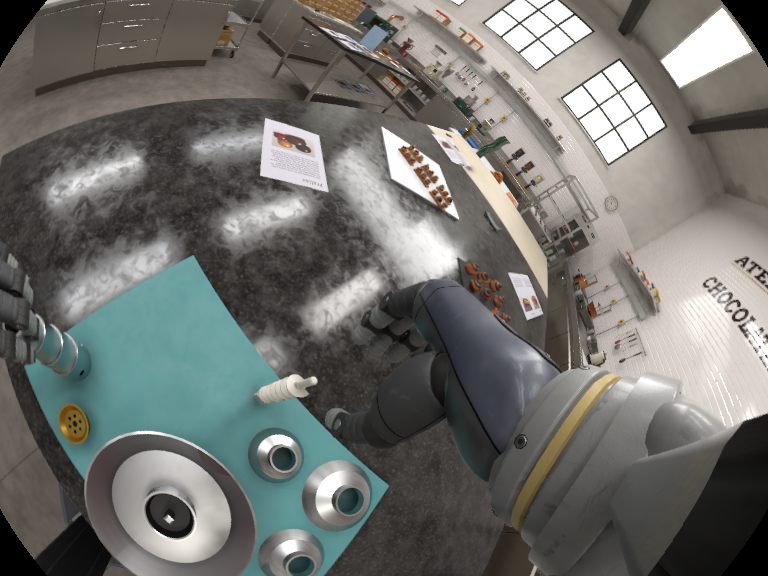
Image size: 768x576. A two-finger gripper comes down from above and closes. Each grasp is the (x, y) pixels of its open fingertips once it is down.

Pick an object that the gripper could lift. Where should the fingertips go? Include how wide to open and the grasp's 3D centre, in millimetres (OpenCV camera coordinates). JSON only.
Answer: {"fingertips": [[283, 378], [317, 390]], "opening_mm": 39, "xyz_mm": [-87, 101, 257]}

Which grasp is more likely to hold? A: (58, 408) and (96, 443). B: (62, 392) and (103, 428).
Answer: A

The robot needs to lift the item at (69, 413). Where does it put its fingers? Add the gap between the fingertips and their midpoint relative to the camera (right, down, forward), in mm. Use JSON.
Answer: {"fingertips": [[73, 397], [83, 450]], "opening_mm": 80, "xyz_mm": [-439, 194, 156]}

